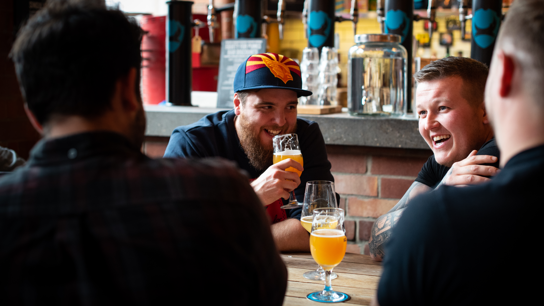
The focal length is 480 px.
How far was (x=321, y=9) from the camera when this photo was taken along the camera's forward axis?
7.68ft

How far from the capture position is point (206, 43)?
10.7 feet

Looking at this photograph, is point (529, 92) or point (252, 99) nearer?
point (529, 92)

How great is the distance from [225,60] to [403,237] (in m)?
2.09

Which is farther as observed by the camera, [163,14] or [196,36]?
[163,14]

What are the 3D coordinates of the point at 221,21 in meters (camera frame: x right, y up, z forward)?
(-0.45, 1.15, 4.20)

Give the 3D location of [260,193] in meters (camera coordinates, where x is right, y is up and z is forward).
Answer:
(-0.04, -0.12, 1.49)

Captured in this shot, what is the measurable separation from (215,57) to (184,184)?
2.65 metres

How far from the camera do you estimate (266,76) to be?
1.75 m

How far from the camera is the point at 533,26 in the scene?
0.65 meters

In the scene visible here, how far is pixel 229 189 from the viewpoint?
2.35 feet

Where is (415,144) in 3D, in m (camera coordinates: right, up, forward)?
(0.63, 0.04, 2.09)

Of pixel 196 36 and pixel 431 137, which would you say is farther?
pixel 196 36

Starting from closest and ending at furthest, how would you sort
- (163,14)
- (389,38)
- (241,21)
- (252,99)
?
1. (252,99)
2. (389,38)
3. (241,21)
4. (163,14)

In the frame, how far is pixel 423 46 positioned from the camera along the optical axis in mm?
4688

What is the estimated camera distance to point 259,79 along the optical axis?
1.76 m

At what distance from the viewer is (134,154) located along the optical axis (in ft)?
2.42

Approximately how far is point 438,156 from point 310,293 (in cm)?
70

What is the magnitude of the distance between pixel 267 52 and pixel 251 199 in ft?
6.46

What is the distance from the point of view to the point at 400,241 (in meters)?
0.67

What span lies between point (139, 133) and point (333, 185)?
65 centimetres

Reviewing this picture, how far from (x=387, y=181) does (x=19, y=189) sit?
1.83 metres

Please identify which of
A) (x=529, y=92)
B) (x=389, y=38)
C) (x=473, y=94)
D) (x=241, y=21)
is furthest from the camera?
(x=241, y=21)
